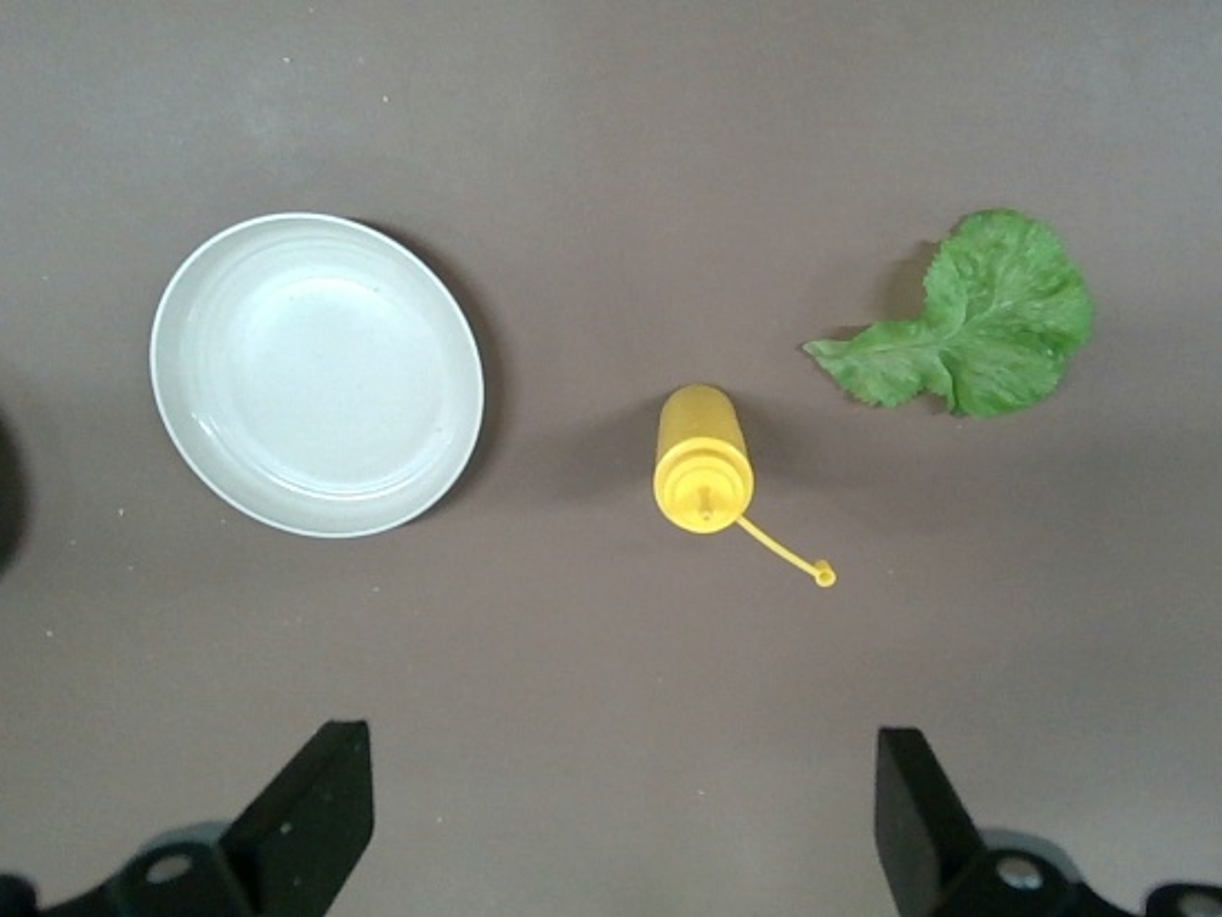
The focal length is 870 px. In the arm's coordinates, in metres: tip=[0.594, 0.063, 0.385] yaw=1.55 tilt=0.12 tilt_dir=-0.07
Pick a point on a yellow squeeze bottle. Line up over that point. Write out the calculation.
Yellow squeeze bottle: pixel (705, 483)
Spot straight below the gripper: (667, 383)
Error right in the picture ≈ 0.020 m
Error up in the picture ≈ -0.019 m
Picture right, in the arm's axes = (cos(yaw), sin(yaw)) = (cos(1.55), sin(1.55)) = (0.021, 1.000)
Picture up, in the arm's axes = (-sin(yaw), cos(yaw)) = (-1.000, 0.021)
Move = error right × picture right + error up × picture up = 0.020 × (0.021, 1.000) + (-0.019) × (-1.000, 0.021) = (0.019, 0.020) m
Goal = tip + move = (0.594, 0.063) + (0.019, 0.020) = (0.613, 0.083) m
Distance to move = √(0.019² + 0.020²) = 0.028 m
Lined up before moving (within 0.02 m)? 0.028 ≥ 0.02, so no
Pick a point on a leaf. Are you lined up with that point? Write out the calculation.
Leaf: pixel (1006, 317)
Spot straight below the gripper: (667, 383)
Error right in the picture ≈ 0.205 m
Error up in the picture ≈ 0.040 m
Picture right, in the arm's axes = (cos(yaw), sin(yaw)) = (cos(1.55), sin(1.55)) = (0.021, 1.000)
Picture up, in the arm's axes = (-sin(yaw), cos(yaw)) = (-1.000, 0.021)
Move = error right × picture right + error up × picture up = 0.205 × (0.021, 1.000) + 0.040 × (-1.000, 0.021) = (-0.036, 0.206) m
Goal = tip + move = (0.594, 0.063) + (-0.036, 0.206) = (0.558, 0.269) m
Distance to move = √((-0.036)² + 0.206²) = 0.209 m
Lined up (within 0.02 m)? 0.209 ≥ 0.02, so no
